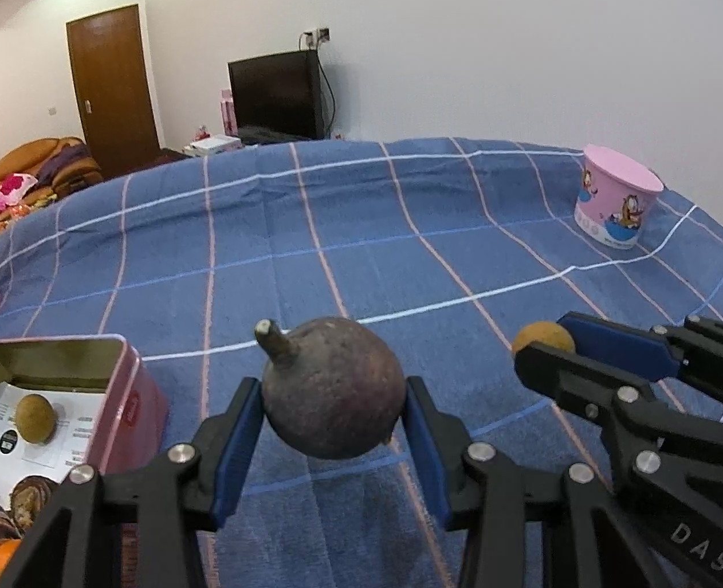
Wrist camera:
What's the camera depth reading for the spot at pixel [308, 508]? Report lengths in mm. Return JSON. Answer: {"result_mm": 125}
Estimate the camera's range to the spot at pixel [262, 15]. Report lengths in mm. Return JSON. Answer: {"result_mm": 1455}
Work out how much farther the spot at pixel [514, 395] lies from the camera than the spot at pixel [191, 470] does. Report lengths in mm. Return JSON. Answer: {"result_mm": 103}
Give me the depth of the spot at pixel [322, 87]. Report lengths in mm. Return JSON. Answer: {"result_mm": 1403}
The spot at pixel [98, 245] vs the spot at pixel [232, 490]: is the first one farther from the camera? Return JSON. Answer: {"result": true}
